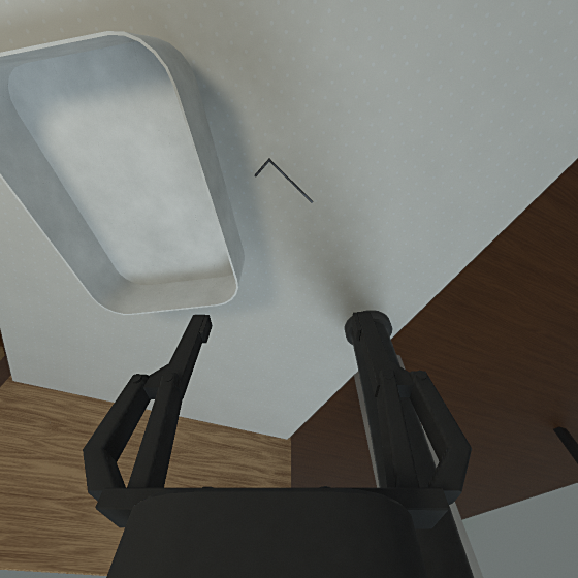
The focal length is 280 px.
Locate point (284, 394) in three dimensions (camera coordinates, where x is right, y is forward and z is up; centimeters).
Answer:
(-1.2, 72.0, -26.8)

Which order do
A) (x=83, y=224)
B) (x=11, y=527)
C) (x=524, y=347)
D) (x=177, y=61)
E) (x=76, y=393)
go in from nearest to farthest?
(x=177, y=61), (x=83, y=224), (x=11, y=527), (x=76, y=393), (x=524, y=347)

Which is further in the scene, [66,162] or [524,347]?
[524,347]

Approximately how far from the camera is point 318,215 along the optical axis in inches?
16.50

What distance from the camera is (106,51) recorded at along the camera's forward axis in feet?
0.988

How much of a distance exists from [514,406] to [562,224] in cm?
161.5

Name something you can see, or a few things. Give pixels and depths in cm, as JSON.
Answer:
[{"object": "hex key", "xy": [285, 175], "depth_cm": 38.1}, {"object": "bin", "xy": [120, 170], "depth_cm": 37.7}]

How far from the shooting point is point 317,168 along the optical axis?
1.241 feet

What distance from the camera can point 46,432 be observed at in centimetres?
64.2

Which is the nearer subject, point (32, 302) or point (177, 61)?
point (177, 61)

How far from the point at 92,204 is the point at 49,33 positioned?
186 mm

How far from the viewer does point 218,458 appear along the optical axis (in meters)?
0.755

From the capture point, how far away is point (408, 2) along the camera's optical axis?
280mm

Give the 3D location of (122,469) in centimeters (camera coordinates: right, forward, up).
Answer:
(-38.3, 65.4, -41.4)

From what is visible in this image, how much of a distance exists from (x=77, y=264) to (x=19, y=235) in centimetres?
13.8

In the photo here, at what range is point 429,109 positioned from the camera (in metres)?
0.336

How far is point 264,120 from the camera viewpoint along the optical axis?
343 millimetres

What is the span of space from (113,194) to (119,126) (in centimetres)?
9.3
